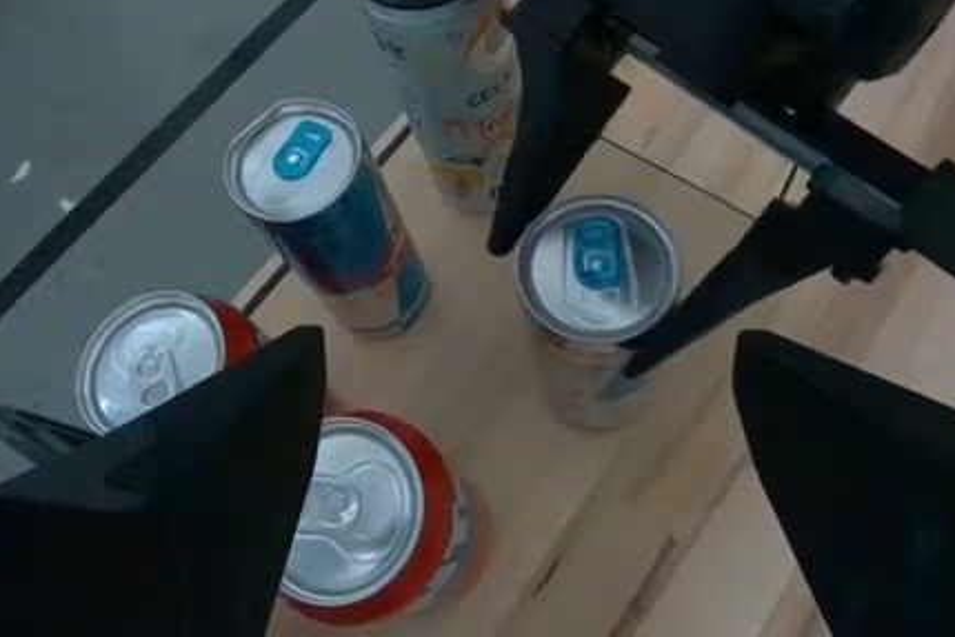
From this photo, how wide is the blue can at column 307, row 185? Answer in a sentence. The true width of the blue can at column 307, row 185 is 4.8 centimetres.
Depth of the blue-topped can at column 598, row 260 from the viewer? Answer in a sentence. The camera sees the blue-topped can at column 598, row 260 at a depth of 22.6 centimetres.
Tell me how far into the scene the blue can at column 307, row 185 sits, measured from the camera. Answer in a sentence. The distance between the lens and the blue can at column 307, row 185 is 25.6 centimetres.
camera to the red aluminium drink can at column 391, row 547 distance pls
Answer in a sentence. In camera coordinates, the red aluminium drink can at column 391, row 547 has a depth of 20.6 centimetres.
